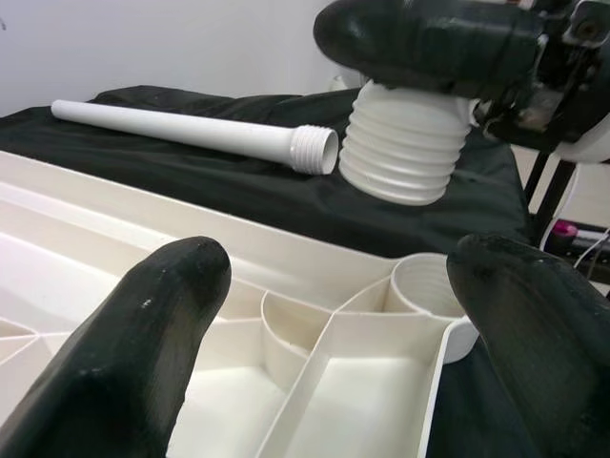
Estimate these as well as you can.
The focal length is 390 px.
Which of these is closer to the viewer: the spot at pixel 573,52 or the spot at pixel 532,276?
[a] the spot at pixel 573,52
[b] the spot at pixel 532,276
b

Who is nearer to the camera, the spot at pixel 457,273 or the spot at pixel 21,281?
[a] the spot at pixel 457,273
[b] the spot at pixel 21,281
a

I'd like the distance from the camera to the spot at pixel 473,301.
[a] 4.7 cm
[b] 9.1 cm
b

Tell me: the spot at pixel 382,324 or the spot at pixel 559,320, which is nearer the camera?
[a] the spot at pixel 559,320
[b] the spot at pixel 382,324
a

